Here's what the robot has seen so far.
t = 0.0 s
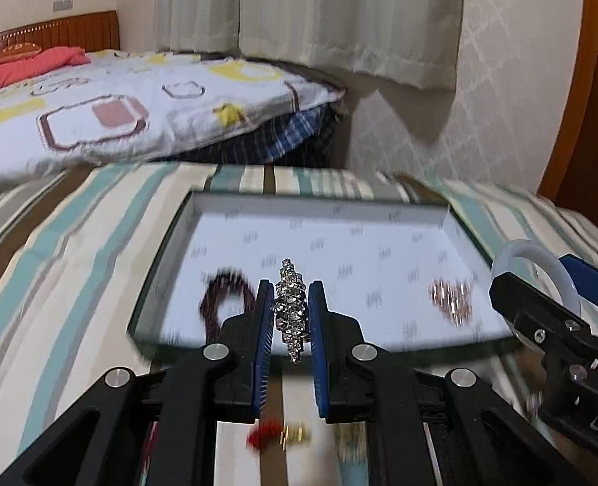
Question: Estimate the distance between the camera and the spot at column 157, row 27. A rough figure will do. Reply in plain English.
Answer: 1346mm or so.

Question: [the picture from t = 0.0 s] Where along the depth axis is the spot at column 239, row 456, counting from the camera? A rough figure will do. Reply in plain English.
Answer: Roughly 169mm.

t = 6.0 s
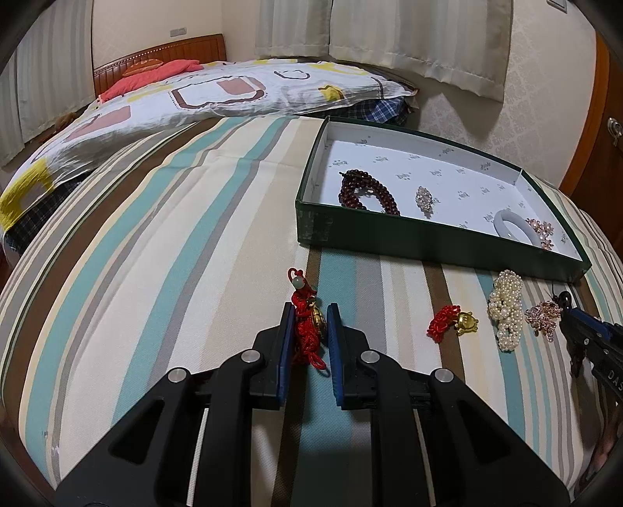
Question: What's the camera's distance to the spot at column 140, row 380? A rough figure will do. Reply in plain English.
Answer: Its depth is about 92mm.

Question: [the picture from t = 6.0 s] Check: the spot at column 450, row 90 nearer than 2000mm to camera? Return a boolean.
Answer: true

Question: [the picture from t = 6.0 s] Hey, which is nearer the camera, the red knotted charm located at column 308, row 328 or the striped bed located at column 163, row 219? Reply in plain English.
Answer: The red knotted charm is closer.

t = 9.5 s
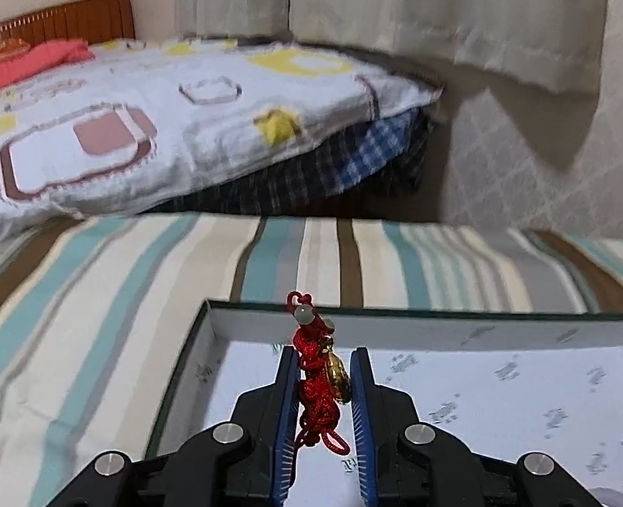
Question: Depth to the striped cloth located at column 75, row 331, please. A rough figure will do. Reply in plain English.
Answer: Roughly 246mm from the viewpoint.

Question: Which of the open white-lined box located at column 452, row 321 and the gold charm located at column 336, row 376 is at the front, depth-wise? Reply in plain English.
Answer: The gold charm.

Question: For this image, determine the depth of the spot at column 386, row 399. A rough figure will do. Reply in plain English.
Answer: That's 89mm.

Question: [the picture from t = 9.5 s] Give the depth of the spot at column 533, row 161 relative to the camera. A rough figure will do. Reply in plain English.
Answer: Around 762mm.

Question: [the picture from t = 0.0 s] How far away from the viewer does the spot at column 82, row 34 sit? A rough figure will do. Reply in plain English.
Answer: Roughly 1639mm.

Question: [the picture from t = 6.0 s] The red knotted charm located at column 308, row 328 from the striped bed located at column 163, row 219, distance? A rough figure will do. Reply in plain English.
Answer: 161mm or so.

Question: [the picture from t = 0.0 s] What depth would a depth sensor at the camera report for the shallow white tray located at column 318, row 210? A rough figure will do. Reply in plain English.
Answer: About 380mm from the camera.

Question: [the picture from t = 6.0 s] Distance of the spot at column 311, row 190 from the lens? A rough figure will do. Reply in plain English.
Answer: That's 192mm.

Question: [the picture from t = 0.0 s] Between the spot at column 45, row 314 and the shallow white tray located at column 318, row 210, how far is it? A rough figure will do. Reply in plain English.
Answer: About 319mm, straight-line.

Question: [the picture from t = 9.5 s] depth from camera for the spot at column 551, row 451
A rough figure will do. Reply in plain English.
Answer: The camera is 174mm from the spot at column 551, row 451.

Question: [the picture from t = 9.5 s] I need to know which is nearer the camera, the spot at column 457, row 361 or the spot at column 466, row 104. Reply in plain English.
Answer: Looks like the spot at column 457, row 361.

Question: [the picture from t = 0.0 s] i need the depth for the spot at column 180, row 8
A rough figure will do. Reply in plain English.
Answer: It's roughly 1134mm from the lens.

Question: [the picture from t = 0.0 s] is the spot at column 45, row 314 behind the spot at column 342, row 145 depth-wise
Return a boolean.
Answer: false

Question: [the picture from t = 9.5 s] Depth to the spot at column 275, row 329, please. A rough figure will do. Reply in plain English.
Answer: Depth: 239mm.

